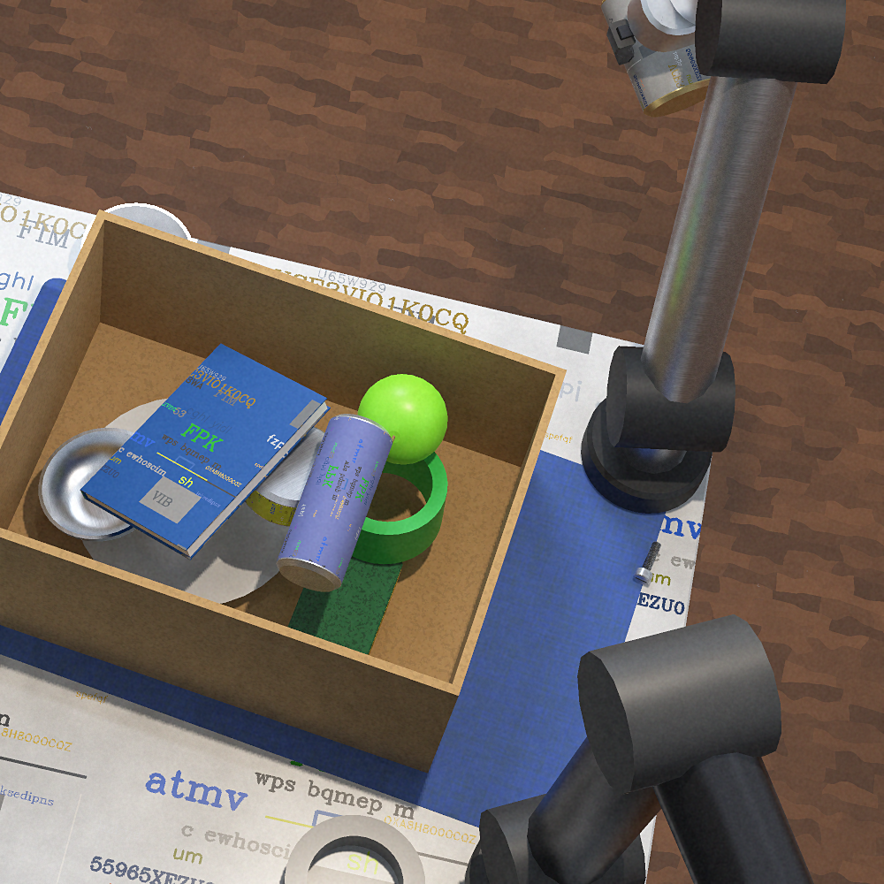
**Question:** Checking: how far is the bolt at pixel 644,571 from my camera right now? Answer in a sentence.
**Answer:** The depth of the bolt at pixel 644,571 is 215 centimetres.

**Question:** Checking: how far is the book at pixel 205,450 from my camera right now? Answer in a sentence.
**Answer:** The depth of the book at pixel 205,450 is 202 centimetres.

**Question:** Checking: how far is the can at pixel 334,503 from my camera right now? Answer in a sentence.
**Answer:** The depth of the can at pixel 334,503 is 196 centimetres.

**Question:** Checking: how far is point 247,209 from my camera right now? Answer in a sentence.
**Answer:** The depth of point 247,209 is 319 centimetres.

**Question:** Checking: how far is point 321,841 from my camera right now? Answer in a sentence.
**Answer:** The depth of point 321,841 is 200 centimetres.

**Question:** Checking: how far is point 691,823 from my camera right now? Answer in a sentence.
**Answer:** The depth of point 691,823 is 160 centimetres.

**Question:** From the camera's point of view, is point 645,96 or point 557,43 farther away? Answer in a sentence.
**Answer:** When point 557,43 and point 645,96 are compared by camera distance, the farther is point 557,43.

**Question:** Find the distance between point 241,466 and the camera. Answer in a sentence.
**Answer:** Point 241,466 appears at a camera distance of 200 centimetres.

